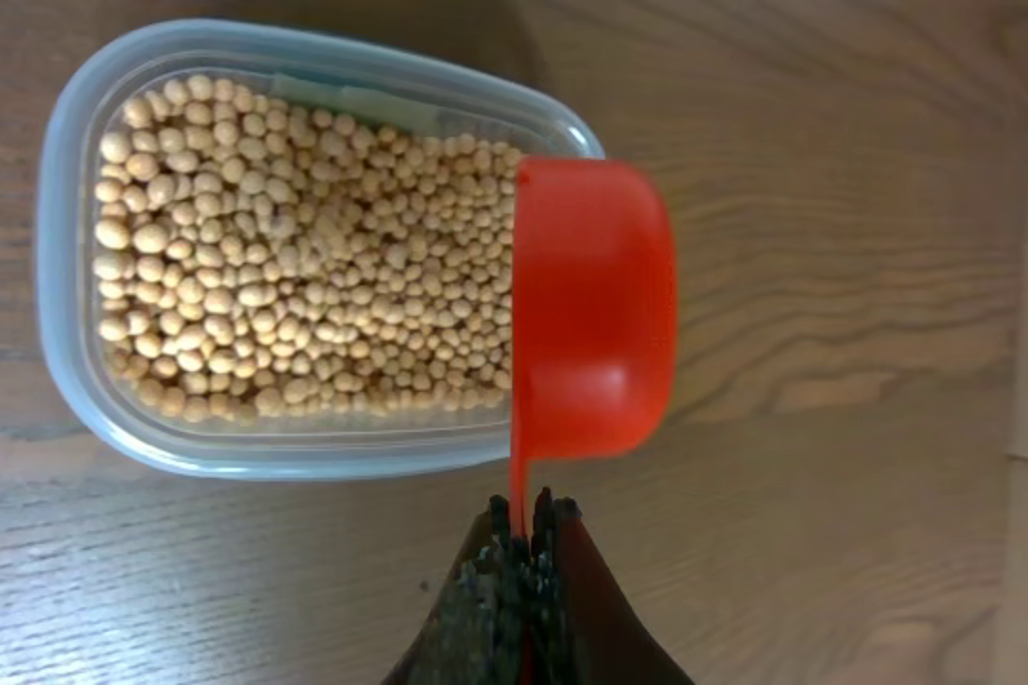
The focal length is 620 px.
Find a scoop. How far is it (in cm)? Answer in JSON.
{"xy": [593, 221], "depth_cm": 9.9}
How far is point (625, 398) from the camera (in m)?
0.10
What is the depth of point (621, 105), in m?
0.29
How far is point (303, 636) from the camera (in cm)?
24.4
